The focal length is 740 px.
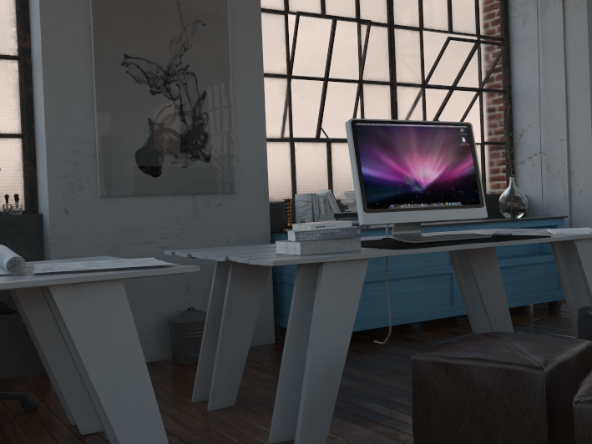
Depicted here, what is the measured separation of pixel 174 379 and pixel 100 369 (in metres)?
1.68

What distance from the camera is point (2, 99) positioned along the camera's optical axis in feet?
14.2

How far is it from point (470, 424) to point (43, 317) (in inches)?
67.1

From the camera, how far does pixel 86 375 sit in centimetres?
242

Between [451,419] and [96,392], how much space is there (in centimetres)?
108

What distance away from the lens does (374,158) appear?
3.27 metres

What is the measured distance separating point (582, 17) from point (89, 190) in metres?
3.90

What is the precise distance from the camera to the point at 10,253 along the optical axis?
254cm

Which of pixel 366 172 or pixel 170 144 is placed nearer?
pixel 366 172

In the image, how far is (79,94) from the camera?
4.23 meters

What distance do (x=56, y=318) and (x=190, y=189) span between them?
7.28ft

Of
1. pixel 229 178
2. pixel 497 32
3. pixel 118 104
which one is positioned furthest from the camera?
pixel 497 32

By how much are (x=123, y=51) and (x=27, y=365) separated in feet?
6.11

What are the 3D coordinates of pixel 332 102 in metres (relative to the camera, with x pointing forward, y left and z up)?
(5.50, -0.28, 0.89)

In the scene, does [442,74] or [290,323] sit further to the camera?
[442,74]

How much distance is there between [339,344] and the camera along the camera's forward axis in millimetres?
2711

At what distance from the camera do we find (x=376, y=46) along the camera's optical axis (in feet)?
18.5

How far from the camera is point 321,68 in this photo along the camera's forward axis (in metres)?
5.36

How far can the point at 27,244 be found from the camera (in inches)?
168

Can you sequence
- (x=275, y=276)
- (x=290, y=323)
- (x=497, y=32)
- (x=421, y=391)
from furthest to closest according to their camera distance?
(x=497, y=32), (x=275, y=276), (x=290, y=323), (x=421, y=391)

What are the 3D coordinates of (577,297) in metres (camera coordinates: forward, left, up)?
(3.58, -1.39, -0.37)

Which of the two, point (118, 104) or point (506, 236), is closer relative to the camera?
point (506, 236)

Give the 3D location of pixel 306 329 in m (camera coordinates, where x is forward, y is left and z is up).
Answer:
(2.83, -0.04, -0.41)
